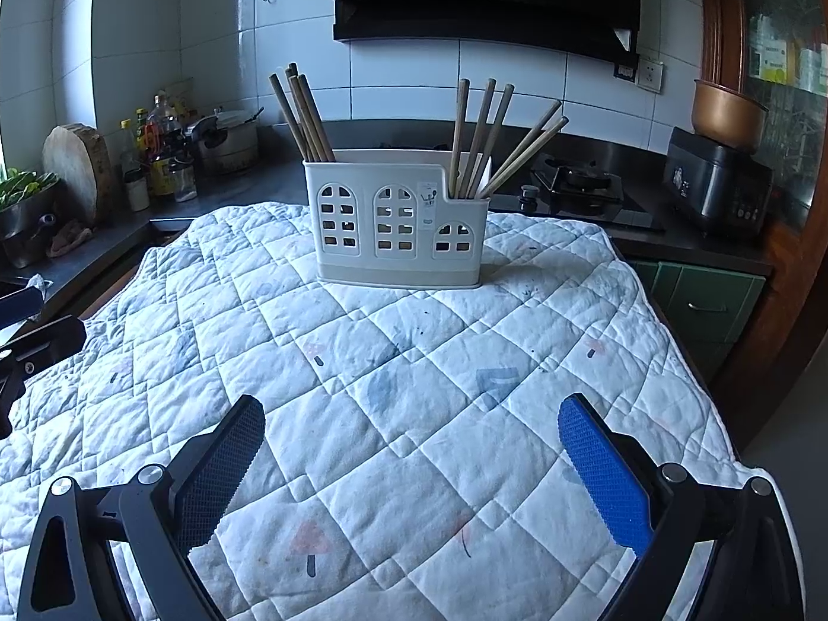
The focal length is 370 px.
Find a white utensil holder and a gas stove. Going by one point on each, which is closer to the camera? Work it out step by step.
White utensil holder: pixel (388, 228), depth ≈ 37.8 cm
Gas stove: pixel (559, 187), depth ≈ 78.8 cm
Depths: 37.8 < 78.8
Closer to the camera: white utensil holder
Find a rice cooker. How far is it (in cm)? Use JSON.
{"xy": [223, 137], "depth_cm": 86.7}
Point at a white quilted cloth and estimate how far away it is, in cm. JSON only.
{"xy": [411, 463], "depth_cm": 22.9}
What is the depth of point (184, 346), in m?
0.32
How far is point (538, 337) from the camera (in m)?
0.34
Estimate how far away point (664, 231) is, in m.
0.66
